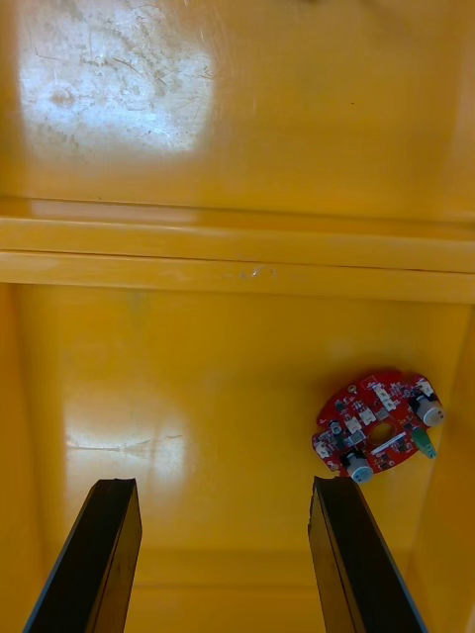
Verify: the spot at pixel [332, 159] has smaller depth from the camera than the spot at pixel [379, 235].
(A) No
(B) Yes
A
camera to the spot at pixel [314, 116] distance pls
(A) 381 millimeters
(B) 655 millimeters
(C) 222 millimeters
C
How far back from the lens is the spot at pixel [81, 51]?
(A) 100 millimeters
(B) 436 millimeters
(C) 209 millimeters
C
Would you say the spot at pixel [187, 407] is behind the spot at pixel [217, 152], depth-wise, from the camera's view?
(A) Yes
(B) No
A
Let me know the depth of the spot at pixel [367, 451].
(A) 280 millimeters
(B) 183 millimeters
A
